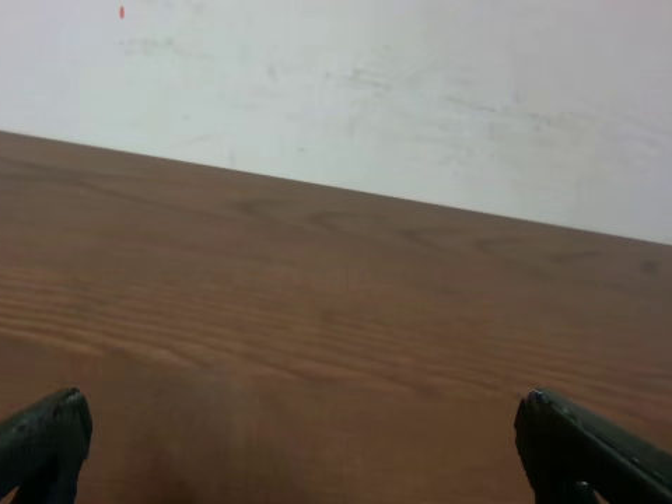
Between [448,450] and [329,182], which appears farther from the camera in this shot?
[329,182]

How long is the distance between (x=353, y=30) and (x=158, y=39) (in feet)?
0.70

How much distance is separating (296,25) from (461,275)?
32.3 cm

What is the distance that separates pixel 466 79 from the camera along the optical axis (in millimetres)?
545

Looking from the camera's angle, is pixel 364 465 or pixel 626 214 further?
pixel 626 214

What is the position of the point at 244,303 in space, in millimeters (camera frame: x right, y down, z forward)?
(-76, 42, 371)

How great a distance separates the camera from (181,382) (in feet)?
0.95

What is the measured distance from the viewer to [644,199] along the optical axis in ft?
2.16

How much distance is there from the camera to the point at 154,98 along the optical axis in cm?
51.8

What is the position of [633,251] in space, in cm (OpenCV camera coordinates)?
(41.2, -0.1, 65.4)

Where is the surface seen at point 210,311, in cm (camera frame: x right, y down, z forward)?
(-9.9, 4.7, 35.3)

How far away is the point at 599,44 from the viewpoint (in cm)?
54.1

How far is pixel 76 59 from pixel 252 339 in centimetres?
39.0

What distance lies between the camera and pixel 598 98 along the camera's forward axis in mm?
574

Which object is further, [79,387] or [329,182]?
[329,182]

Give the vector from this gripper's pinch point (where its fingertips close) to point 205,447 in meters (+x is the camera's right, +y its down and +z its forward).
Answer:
(-0.068, 0.079, 0.162)

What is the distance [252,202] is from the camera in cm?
51.8

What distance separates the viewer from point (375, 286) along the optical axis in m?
0.43

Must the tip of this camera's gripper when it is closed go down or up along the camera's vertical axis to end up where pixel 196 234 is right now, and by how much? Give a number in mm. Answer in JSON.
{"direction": "up", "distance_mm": 51}

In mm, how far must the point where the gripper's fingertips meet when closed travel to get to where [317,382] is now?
231

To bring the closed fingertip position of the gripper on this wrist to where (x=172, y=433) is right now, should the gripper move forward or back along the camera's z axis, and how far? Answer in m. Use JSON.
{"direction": "forward", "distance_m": 0.164}

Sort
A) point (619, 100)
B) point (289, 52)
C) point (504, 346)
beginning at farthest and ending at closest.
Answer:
1. point (619, 100)
2. point (289, 52)
3. point (504, 346)

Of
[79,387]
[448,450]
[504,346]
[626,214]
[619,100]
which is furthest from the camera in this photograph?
[626,214]

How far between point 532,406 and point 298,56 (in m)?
0.49

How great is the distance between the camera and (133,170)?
20.36 inches

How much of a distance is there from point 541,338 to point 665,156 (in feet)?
1.25

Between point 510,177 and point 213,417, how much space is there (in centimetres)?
50.2
